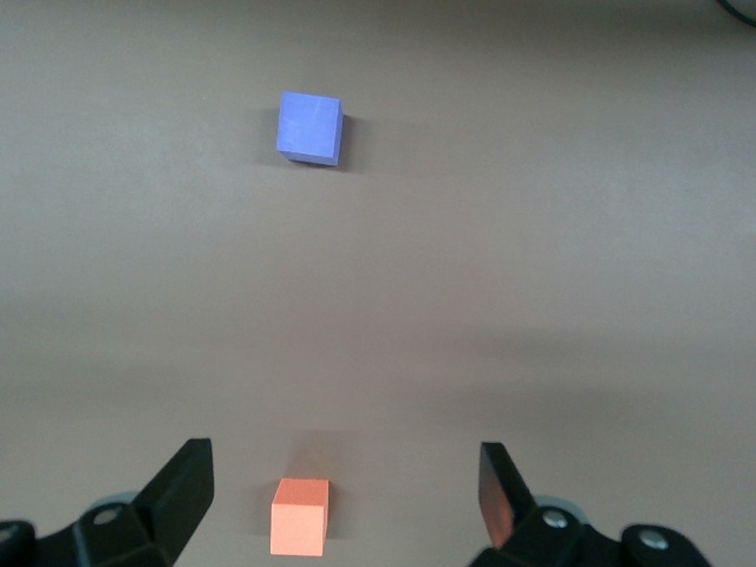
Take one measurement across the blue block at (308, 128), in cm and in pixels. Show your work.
Real size ~ 6.3 cm
Edges: (279, 125), (340, 132)
Apparent size = sqrt((340 - 279)**2 + (132 - 125)**2) = 61 px
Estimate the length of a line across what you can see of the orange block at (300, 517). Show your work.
Real size ~ 6.3 cm
Edges: (272, 516), (326, 518)
Apparent size = sqrt((326 - 272)**2 + (518 - 516)**2) = 54 px
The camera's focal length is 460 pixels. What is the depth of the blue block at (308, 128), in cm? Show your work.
Distance = focal length * real size / apparent size = 460 * 6.3 / 61 = 47.5 cm
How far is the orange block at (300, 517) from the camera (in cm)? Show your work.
Distance = focal length * real size / apparent size = 460 * 6.3 / 54 = 53.7 cm
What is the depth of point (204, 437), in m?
0.570
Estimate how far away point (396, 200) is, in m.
0.540
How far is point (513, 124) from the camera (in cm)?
53.2
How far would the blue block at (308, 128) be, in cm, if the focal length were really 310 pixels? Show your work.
Distance = focal length * real size / apparent size = 310 * 6.3 / 61 = 32.0 cm
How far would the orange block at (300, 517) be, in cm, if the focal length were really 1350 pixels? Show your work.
Distance = focal length * real size / apparent size = 1350 * 6.3 / 54 = 157.5 cm
